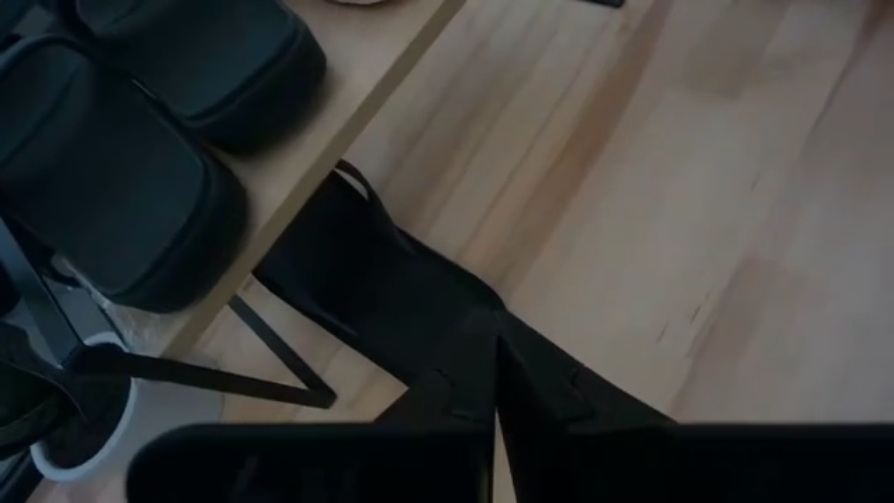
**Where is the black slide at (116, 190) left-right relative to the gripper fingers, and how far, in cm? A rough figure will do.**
Close to 17 cm to the left.

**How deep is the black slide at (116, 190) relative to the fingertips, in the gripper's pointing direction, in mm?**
It's 109 mm.

